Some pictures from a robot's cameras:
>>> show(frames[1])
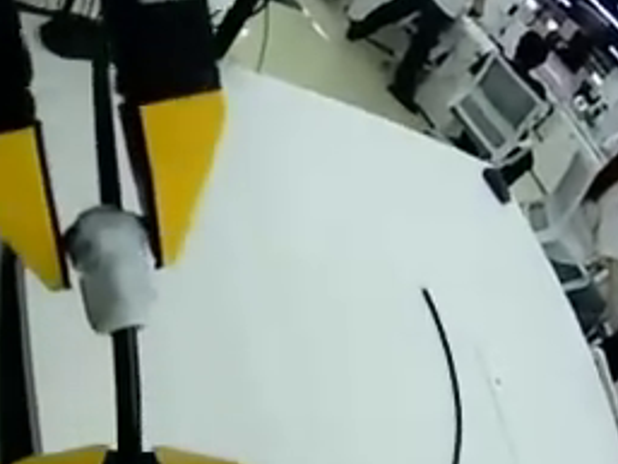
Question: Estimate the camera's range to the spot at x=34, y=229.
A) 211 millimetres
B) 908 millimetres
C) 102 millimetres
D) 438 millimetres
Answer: C)

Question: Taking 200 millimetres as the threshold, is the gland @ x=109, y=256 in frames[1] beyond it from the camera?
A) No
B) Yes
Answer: A)

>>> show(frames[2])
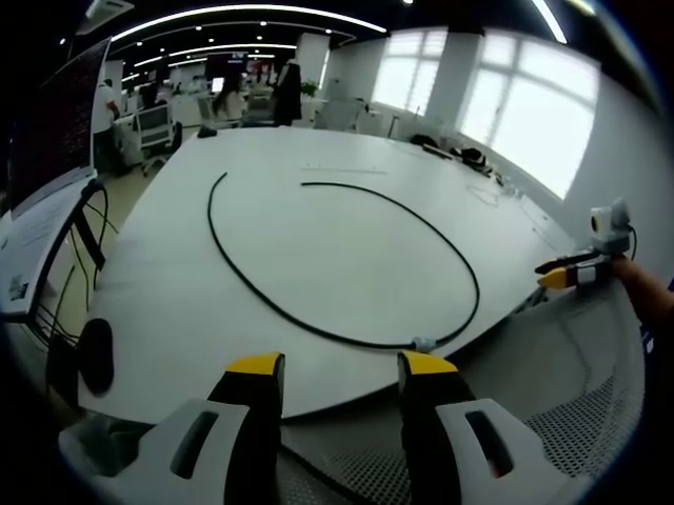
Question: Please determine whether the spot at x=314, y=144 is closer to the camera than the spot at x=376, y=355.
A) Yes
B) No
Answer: B)

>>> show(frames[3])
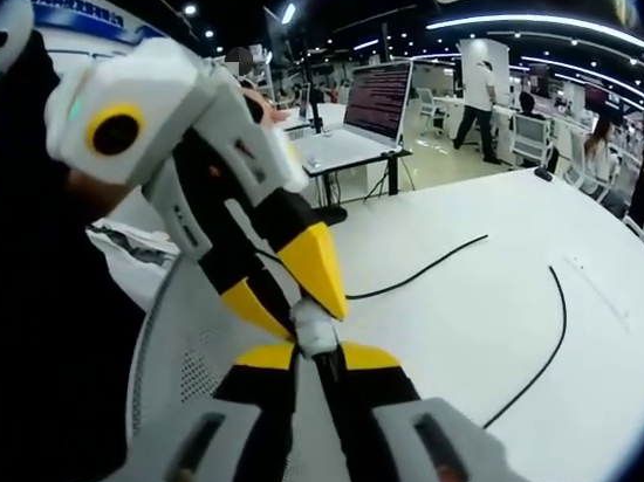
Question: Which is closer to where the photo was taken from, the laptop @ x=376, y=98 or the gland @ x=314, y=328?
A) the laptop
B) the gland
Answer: B)

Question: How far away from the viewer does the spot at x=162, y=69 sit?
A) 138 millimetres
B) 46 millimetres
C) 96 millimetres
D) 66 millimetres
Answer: D)

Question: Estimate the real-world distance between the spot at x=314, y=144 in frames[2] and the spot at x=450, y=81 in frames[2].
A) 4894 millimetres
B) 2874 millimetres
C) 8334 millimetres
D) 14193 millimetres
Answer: B)

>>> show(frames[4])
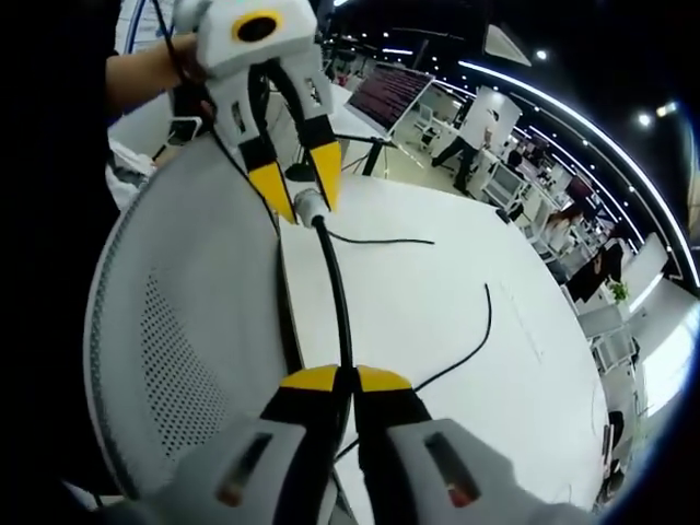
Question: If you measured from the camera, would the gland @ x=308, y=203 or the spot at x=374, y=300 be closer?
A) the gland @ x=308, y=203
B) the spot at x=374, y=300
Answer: A)

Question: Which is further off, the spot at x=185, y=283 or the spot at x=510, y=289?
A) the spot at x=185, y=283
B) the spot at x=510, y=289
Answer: B)

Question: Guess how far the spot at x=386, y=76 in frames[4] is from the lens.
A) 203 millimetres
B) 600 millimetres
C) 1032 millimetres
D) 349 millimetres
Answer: B)

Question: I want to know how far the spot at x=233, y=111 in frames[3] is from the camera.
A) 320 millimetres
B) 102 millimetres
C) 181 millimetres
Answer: B)

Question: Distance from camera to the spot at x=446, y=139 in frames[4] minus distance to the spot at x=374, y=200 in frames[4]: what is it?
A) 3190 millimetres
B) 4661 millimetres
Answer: A)

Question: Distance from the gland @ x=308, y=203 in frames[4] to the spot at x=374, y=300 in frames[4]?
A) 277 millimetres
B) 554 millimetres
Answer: A)

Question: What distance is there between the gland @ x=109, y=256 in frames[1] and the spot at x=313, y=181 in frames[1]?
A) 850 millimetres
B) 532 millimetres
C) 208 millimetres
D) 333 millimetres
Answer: B)

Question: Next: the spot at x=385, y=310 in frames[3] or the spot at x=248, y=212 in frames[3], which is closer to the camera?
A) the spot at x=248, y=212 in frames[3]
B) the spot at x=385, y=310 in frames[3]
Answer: A)

